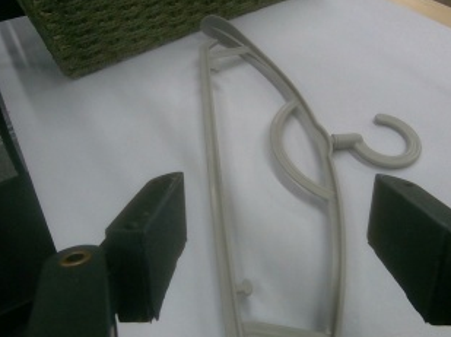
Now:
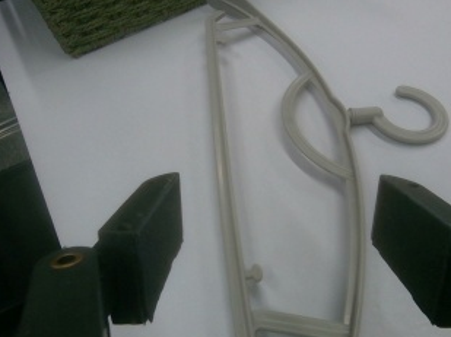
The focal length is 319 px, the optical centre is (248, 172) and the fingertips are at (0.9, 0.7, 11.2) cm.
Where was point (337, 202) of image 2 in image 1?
[321, 221]
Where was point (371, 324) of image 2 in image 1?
[350, 334]
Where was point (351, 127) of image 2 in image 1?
[333, 152]
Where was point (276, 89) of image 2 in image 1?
[265, 115]
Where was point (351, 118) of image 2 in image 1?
[333, 143]
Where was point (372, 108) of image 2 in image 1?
[353, 134]
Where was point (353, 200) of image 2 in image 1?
[335, 220]
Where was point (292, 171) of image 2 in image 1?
[280, 192]
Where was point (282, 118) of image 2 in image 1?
[270, 142]
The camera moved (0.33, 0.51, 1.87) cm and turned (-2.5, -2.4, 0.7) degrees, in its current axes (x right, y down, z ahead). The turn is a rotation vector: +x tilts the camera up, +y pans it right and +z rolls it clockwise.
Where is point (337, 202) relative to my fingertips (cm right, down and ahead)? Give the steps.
Match in image 1: (321, 221)
Lens distortion: small
Corrected for the turn = (321, 221) rotated by (2.5, 2.4, -0.7) degrees = (335, 206)
Parallax in y = 206 - 202 = 4 px, too small to triangulate
Depth by eye ≈ 22.2 cm
Right of the camera = (x - centre x) × depth / focal length = (337 - 248) × 22.2 / 319 = 6.2 cm
Down from the camera = (y - centre y) × depth / focal length = (202 - 172) × 22.2 / 319 = 2.1 cm
From the fingertips = (right, down, depth) - fingertips = (6.2, 2.1, 22.2) - (0.9, 0.7, 11.2) = (5.3, 1.4, 11.0) cm
Between the fingers? no
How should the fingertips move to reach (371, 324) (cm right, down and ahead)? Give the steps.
Match in image 1: (350, 334)
Lens distortion: small
Corrected for the turn = (350, 334) rotated by (2.5, 2.4, -0.7) degrees = (365, 318)
Parallax in x = 365 - 371 = -6 px, too small to triangulate
Depth by eye ≈ 17.6 cm
Right of the camera = (x - centre x) × depth / focal length = (371 - 248) × 17.6 / 319 = 6.8 cm
Down from the camera = (y - centre y) × depth / focal length = (324 - 172) × 17.6 / 319 = 8.4 cm
From the fingertips = (right, down, depth) - fingertips = (6.8, 8.4, 17.6) - (0.9, 0.7, 11.2) = (5.9, 7.7, 6.4) cm
Between the fingers? no
